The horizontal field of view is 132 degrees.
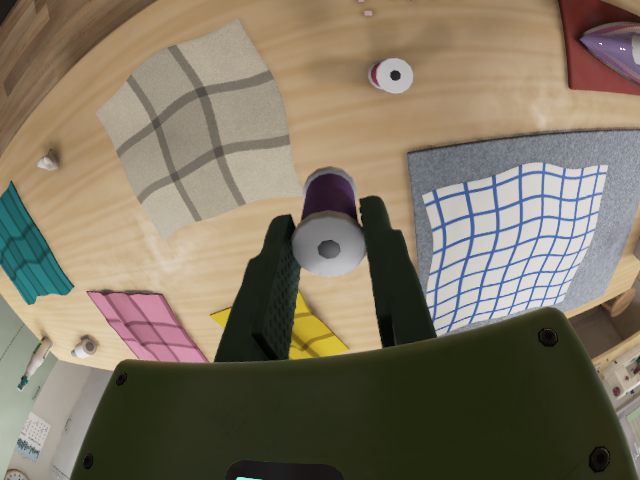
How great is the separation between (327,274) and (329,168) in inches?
2.49

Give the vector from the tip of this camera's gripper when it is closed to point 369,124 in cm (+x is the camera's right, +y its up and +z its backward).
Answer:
(4.9, 11.2, -13.7)

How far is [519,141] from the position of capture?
0.27m

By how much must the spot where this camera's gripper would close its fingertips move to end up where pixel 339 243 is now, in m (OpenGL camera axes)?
(0.003, -0.016, 0.030)

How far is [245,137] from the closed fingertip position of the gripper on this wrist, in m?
0.20

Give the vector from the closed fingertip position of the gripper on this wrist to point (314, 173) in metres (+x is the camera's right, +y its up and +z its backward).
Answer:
(-0.008, 0.024, -0.011)

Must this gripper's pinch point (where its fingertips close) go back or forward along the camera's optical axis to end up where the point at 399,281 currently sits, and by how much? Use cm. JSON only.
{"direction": "back", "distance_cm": 7.0}

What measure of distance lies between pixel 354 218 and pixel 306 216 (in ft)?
0.07

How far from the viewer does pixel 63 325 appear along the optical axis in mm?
596

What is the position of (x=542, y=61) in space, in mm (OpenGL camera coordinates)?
(271, 218, -211)

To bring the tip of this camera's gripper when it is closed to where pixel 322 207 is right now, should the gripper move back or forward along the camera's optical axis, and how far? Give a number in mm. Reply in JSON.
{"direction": "back", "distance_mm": 25}

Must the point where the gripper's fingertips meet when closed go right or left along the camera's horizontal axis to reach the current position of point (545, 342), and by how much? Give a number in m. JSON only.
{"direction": "right", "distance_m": 0.034}

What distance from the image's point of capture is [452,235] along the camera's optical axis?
348mm

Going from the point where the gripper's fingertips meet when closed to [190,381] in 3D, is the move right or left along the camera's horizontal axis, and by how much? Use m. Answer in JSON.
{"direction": "left", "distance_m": 0.033}

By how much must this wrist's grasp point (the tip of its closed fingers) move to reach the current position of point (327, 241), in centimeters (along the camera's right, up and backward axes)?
(-0.2, -1.5, 3.1)

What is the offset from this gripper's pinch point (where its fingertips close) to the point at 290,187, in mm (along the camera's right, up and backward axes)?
(-41, 48, -183)

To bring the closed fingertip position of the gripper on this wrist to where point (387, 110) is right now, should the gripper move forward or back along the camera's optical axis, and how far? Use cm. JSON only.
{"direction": "forward", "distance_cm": 12.7}

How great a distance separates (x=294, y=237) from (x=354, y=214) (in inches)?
1.21

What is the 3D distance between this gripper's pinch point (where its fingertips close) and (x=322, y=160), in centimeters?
18.1

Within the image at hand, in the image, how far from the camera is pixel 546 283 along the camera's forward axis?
1.302ft
